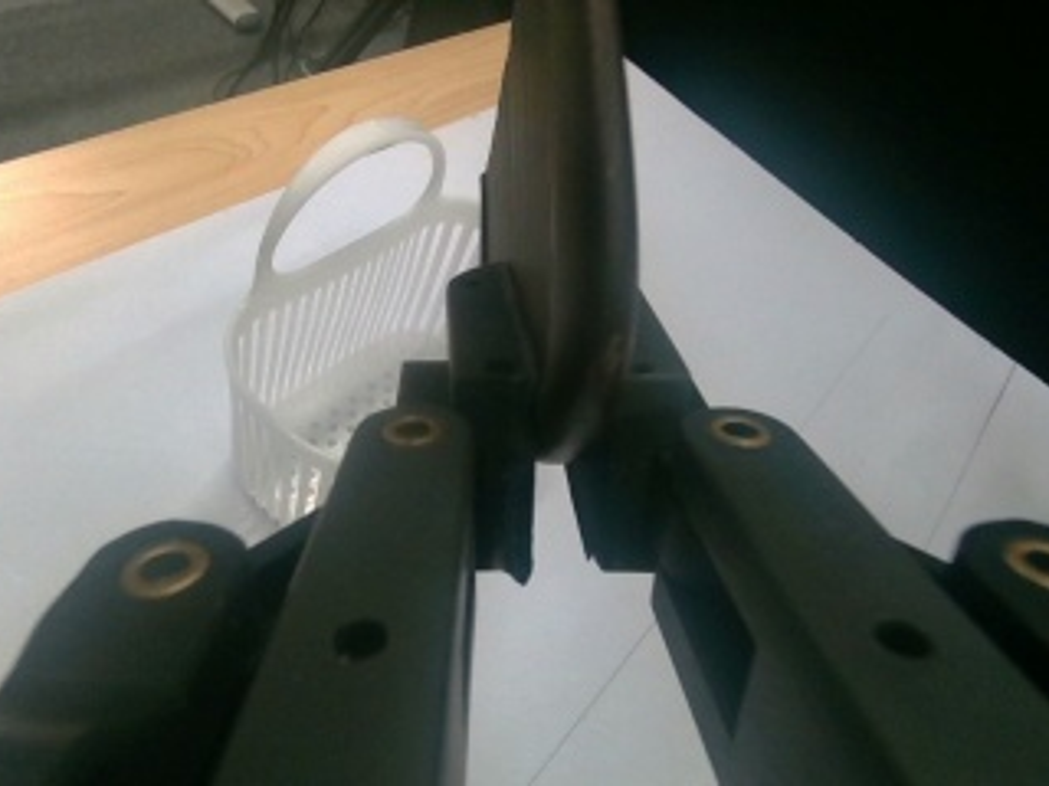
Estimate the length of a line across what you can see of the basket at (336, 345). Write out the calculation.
Actual size ≈ 15.6 cm
Edges: (272, 518), (414, 123)
Apparent size = √((414 - 272)² + (518 - 123)²) = 420 px
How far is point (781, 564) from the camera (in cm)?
6.0
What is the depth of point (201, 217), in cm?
39.1
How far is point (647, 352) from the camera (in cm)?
9.6
